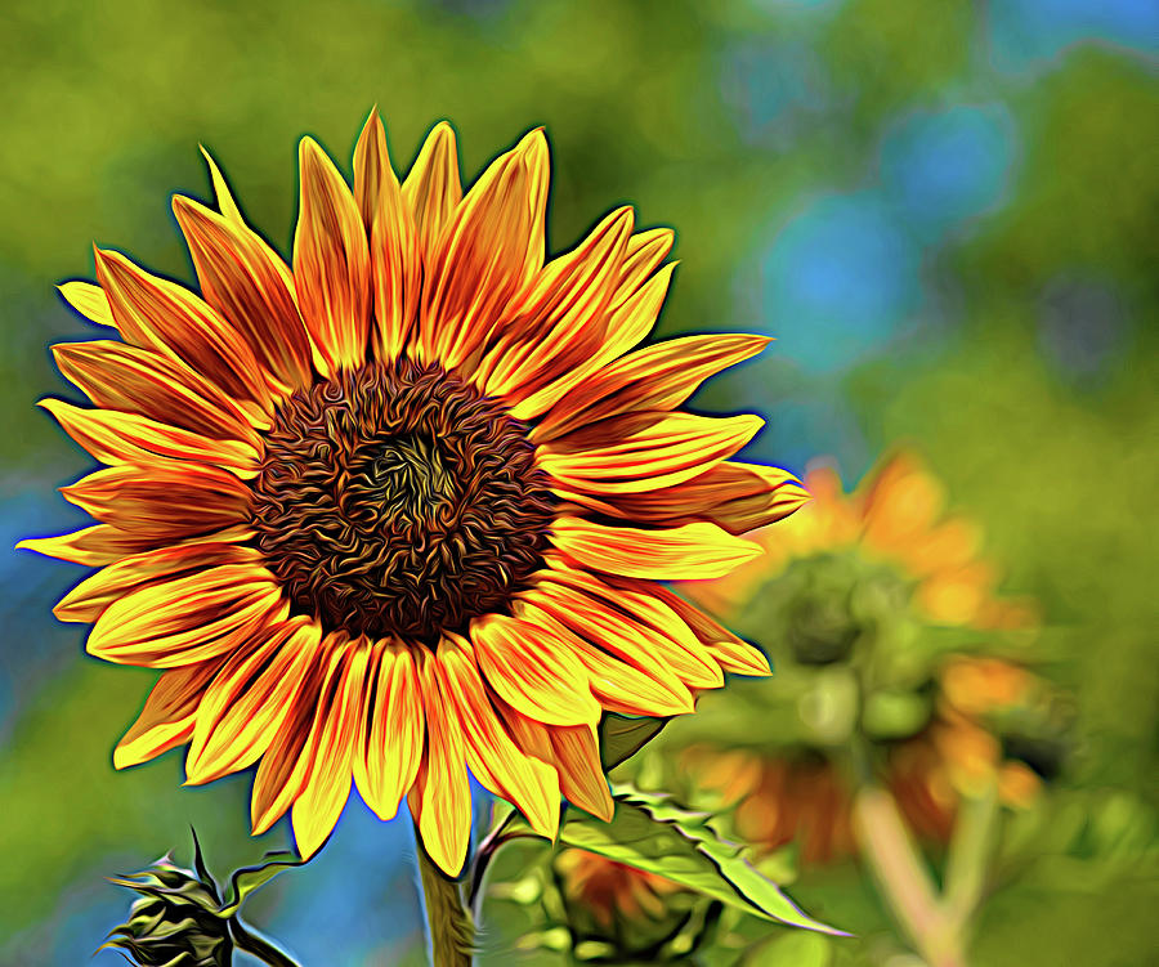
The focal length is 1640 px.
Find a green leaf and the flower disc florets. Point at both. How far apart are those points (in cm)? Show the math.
Green leaf: pixel (681, 855), depth ≈ 29.2 cm
Flower disc florets: pixel (398, 502), depth ≈ 29.5 cm
Difference in the image plane ≈ 8.1 cm
Depth difference = 29.5 − 29.2 = 0.3 cm
Total distance = √(difference in the image plane² + depth difference²) = √(8.1² + 0.3²) = 8.1 cm
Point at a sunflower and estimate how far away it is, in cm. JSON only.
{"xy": [402, 492], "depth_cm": 29.6}
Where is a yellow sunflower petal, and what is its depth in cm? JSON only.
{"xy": [388, 241], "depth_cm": 29.8}
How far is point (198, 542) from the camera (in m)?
0.291
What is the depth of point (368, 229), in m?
0.300
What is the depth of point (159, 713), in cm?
28.0
